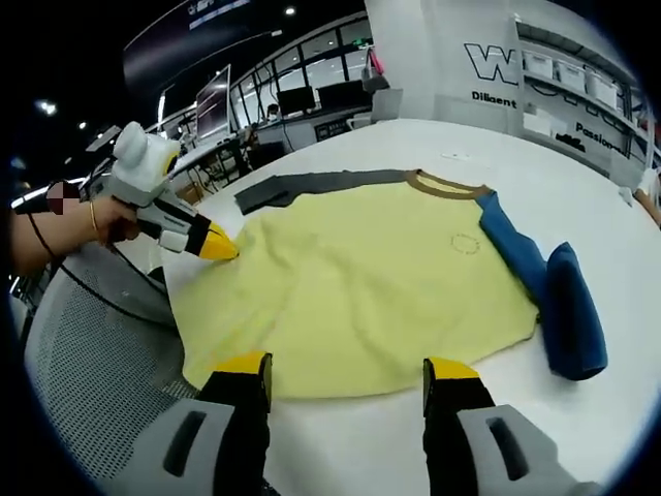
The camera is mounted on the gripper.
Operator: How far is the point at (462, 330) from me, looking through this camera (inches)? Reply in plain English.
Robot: 5.4 inches from the camera.
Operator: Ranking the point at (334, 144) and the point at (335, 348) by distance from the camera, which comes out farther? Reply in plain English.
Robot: The point at (334, 144) is the more distant one.
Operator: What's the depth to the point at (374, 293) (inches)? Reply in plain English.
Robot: 7.0 inches.
